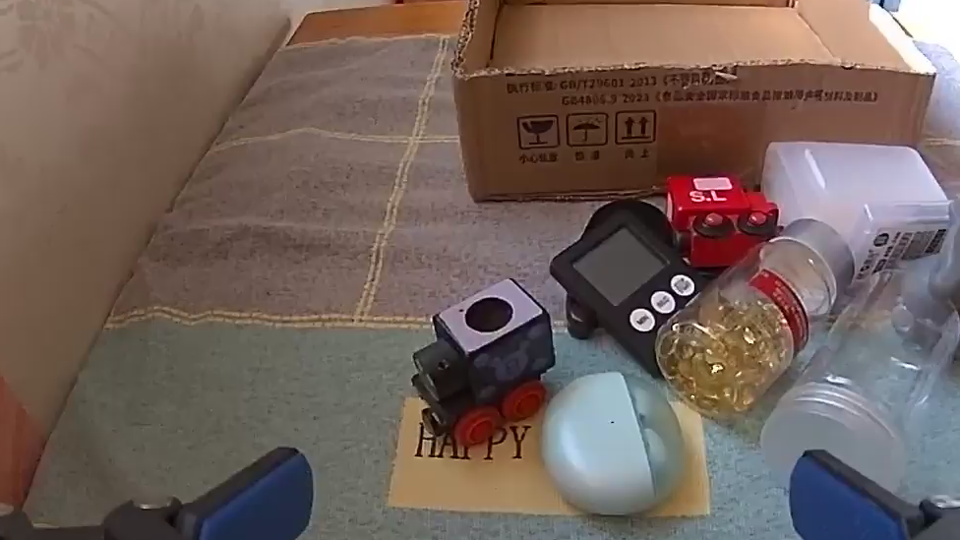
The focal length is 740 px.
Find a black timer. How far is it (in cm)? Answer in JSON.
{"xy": [628, 275], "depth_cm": 32.4}
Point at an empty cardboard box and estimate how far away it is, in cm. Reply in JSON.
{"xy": [694, 69], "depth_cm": 33.9}
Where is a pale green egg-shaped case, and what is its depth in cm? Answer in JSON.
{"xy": [613, 455], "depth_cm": 25.2}
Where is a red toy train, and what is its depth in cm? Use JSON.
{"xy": [719, 216], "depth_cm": 33.3}
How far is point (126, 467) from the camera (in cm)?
27.0
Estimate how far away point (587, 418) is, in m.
0.264
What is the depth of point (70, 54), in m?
0.296
